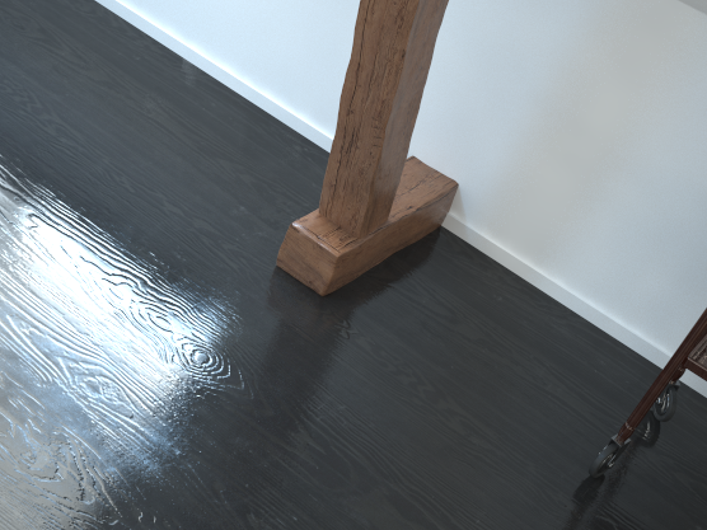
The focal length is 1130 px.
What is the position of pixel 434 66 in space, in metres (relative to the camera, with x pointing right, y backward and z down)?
(0.24, -3.33, -0.59)

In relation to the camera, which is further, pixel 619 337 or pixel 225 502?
pixel 619 337

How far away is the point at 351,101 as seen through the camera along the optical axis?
111 inches

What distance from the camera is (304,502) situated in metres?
2.48

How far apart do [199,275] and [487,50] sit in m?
1.04

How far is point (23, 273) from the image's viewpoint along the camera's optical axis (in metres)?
2.80

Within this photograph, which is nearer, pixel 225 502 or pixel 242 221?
pixel 225 502

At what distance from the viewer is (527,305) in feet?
10.8

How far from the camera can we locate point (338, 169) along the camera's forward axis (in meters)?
2.97

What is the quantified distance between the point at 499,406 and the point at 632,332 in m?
0.57

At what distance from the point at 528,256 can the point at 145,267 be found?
1.15m

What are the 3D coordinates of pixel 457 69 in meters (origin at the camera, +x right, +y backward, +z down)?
(0.30, -3.28, -0.57)

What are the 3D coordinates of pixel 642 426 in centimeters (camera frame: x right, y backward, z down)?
(76, -301, 42)

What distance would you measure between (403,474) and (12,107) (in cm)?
167

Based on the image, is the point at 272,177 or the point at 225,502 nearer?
the point at 225,502

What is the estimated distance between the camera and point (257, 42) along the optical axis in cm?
369

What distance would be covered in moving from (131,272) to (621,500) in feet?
4.43

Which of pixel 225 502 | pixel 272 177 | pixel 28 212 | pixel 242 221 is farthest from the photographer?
pixel 272 177

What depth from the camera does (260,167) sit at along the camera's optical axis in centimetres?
348

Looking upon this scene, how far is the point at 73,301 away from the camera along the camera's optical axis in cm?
277

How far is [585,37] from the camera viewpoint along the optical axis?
3.02 metres

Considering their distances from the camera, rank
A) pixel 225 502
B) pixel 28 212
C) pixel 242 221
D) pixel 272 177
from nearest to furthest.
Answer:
pixel 225 502
pixel 28 212
pixel 242 221
pixel 272 177

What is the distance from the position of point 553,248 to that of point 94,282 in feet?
4.36
